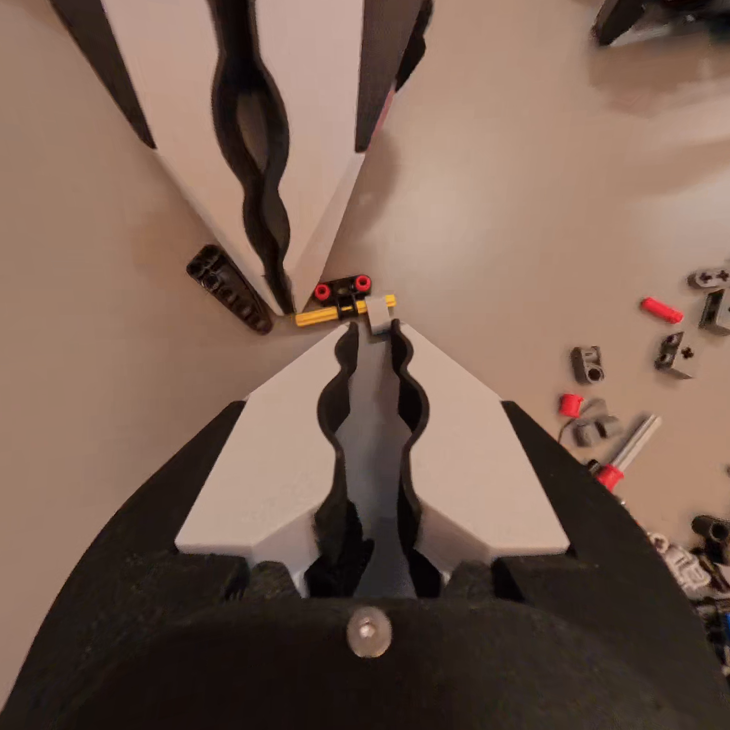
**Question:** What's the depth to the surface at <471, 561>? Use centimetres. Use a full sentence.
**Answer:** Looking through the camera, the surface at <471, 561> is about 6.5 centimetres away.

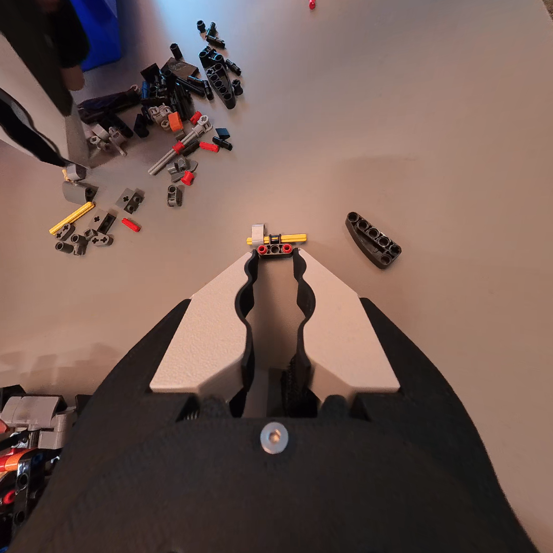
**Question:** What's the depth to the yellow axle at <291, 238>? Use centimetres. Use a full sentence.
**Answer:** Looking through the camera, the yellow axle at <291, 238> is about 15.1 centimetres away.

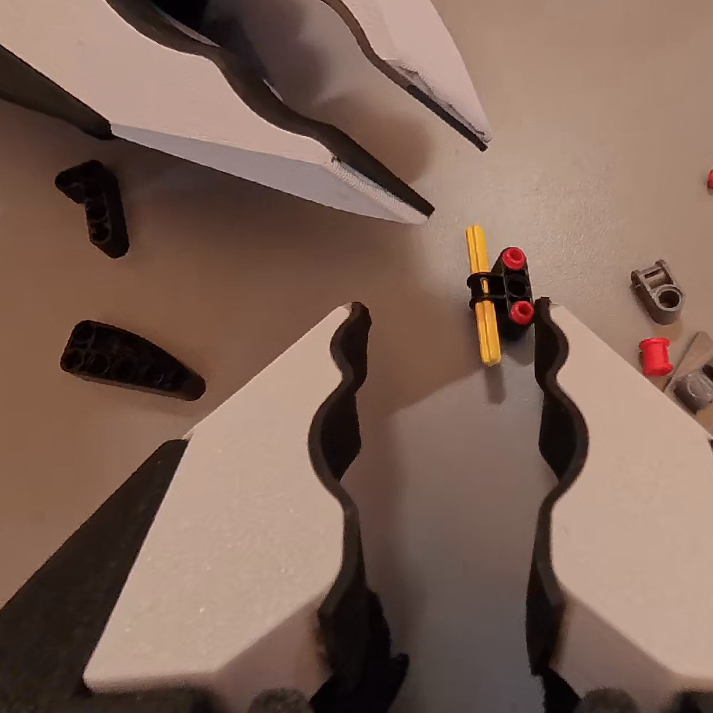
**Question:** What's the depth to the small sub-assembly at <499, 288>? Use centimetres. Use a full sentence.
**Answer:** Looking through the camera, the small sub-assembly at <499, 288> is about 15.6 centimetres away.

